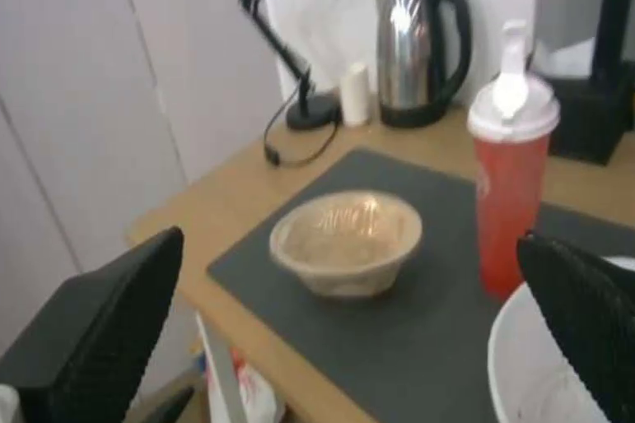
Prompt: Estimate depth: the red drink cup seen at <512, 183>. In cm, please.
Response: Roughly 42.8 cm

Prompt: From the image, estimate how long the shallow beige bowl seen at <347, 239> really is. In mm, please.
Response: Roughly 205 mm

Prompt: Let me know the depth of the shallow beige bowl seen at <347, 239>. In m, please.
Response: Roughly 0.598 m

